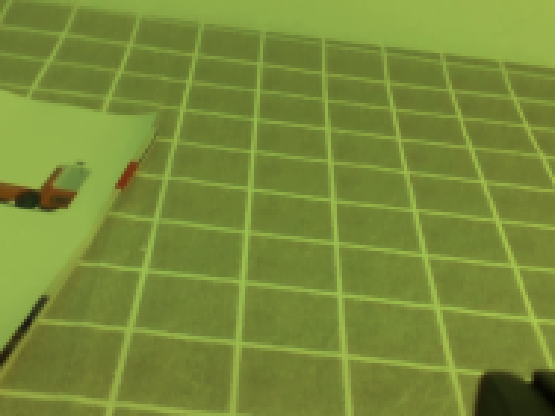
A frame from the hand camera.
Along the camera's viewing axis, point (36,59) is 18.8 in out.
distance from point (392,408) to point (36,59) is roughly 13.3 in
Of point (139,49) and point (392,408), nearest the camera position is point (392,408).
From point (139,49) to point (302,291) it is 10.2 in.
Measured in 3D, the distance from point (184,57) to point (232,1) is 2.7 in.
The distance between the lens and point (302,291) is 13.4 in.
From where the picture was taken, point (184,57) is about 20.3 in away.
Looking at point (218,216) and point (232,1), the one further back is point (232,1).
